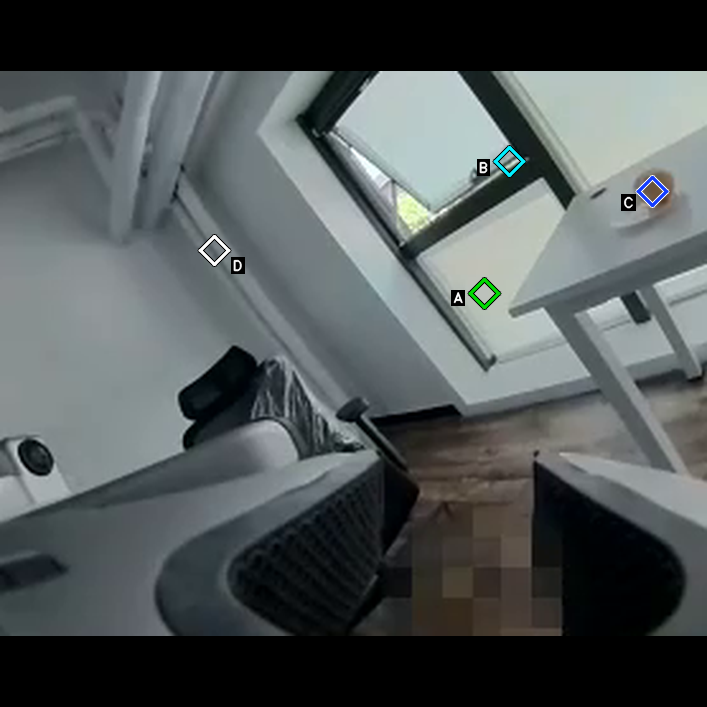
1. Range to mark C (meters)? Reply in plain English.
Seen from the camera, mark C lies at a depth of 0.49 m.
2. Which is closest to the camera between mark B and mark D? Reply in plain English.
Mark B and mark D differ in depth, and the closer of them is mark B.
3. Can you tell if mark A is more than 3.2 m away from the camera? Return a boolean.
False
